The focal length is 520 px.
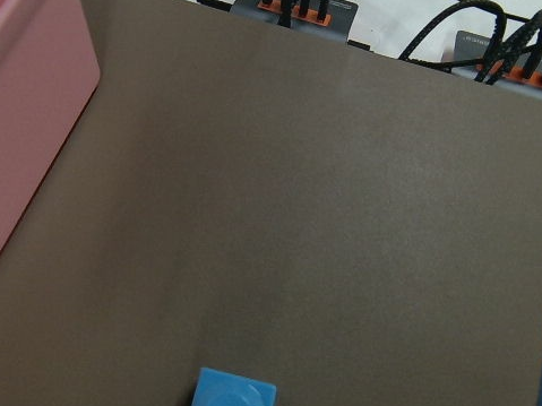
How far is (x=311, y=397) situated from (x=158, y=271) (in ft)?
0.31

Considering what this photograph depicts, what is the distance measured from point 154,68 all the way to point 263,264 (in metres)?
0.13

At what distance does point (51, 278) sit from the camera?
256 mm

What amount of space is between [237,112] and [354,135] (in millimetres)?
67

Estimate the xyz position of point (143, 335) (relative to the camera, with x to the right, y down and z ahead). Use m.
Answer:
(-0.061, 0.064, 0.250)

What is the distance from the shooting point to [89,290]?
0.838 ft

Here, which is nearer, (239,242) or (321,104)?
(239,242)

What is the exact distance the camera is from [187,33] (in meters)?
0.31

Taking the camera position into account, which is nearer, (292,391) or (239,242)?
(292,391)

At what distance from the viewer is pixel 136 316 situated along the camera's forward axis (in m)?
0.25

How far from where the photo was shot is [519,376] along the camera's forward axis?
0.25m

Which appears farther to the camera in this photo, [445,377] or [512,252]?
[512,252]

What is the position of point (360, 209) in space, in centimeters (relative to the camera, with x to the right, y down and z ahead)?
(4.7, 0.4, 27.8)

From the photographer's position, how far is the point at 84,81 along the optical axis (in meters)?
0.27

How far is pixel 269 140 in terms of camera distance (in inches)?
11.36

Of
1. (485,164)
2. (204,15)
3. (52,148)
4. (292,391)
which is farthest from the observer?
(204,15)

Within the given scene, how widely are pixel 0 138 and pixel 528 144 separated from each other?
269 mm

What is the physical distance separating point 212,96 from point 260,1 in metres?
0.16

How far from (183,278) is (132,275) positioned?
0.084 ft

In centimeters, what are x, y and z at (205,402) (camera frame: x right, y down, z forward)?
(-2.4, 7.4, 19.4)

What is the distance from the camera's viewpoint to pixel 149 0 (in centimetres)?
31.7

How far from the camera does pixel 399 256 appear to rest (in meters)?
0.27

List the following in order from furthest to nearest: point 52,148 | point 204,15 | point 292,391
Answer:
point 204,15, point 52,148, point 292,391
